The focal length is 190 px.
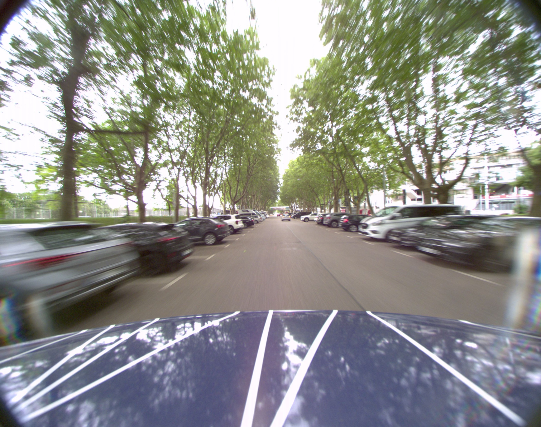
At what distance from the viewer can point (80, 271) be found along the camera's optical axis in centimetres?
286

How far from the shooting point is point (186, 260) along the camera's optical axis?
19.0 ft

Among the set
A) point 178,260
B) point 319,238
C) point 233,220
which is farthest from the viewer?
point 233,220

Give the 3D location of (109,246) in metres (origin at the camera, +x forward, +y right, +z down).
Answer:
(3.70, -3.16, 0.60)

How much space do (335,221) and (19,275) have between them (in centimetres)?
1967

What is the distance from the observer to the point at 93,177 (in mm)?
19627

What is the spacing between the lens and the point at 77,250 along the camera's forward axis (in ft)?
10.8

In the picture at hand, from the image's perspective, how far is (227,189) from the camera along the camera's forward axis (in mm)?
63579

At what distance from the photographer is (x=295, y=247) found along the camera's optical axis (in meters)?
8.86

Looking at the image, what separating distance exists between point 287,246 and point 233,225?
731 centimetres

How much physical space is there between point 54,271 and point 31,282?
0.22m

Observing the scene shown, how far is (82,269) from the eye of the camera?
2886mm

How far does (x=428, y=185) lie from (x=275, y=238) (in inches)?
439

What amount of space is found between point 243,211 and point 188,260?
31672 millimetres

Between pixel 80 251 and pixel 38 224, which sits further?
pixel 38 224

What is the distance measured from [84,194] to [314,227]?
17488 mm

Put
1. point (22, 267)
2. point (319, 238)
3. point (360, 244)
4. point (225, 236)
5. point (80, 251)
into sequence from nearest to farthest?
point (22, 267)
point (80, 251)
point (360, 244)
point (225, 236)
point (319, 238)

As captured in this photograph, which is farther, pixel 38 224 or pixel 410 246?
pixel 38 224

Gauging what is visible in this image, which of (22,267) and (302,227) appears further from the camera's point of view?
(302,227)

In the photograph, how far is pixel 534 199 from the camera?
13.0m

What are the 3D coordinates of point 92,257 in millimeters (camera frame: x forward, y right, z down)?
(3107, -2925, 688)

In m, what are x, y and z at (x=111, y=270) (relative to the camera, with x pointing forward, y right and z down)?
(3.41, -2.86, 0.98)

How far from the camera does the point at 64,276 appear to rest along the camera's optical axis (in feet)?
8.74
